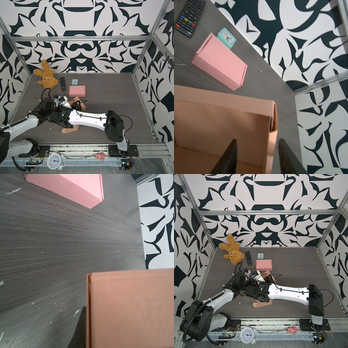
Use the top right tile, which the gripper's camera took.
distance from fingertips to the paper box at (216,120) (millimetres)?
approx 68 millimetres
